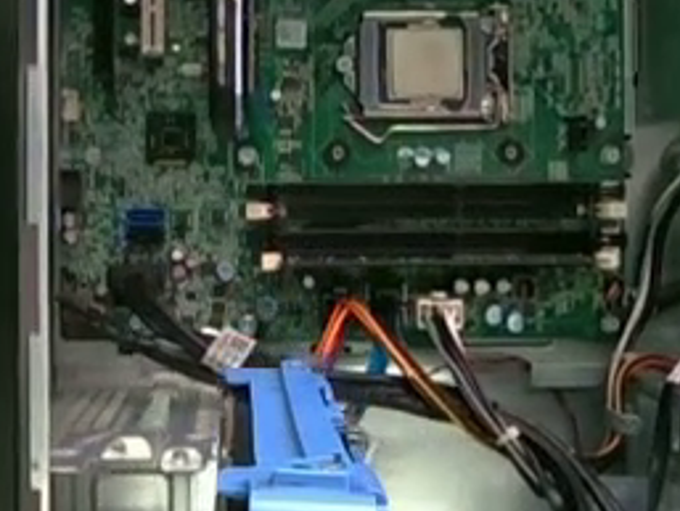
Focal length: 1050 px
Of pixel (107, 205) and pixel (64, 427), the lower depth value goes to pixel (64, 427).
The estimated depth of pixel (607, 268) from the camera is 46 centimeters.
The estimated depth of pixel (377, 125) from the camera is 45 centimeters.
